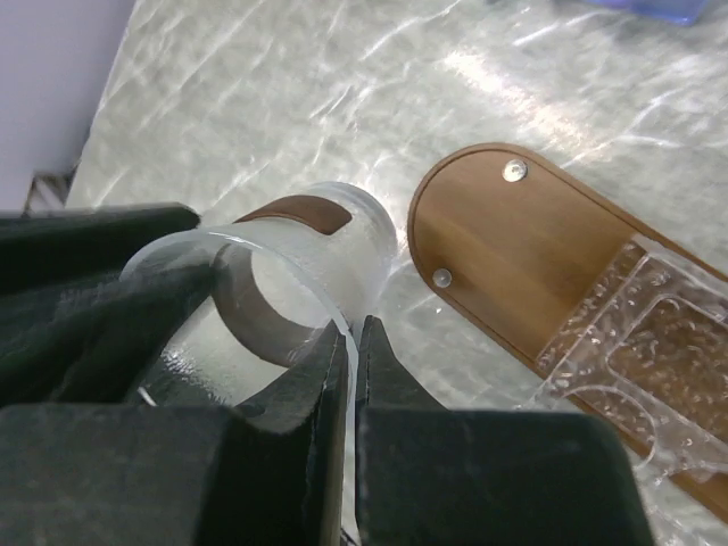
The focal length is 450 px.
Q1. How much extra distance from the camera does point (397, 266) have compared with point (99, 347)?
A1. Approximately 21 cm.

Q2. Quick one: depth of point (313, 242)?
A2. About 15 cm from the camera.

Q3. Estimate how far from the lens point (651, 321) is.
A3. Point (651, 321) sits about 23 cm away.

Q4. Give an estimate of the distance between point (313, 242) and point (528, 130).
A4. It comes to 18 cm.

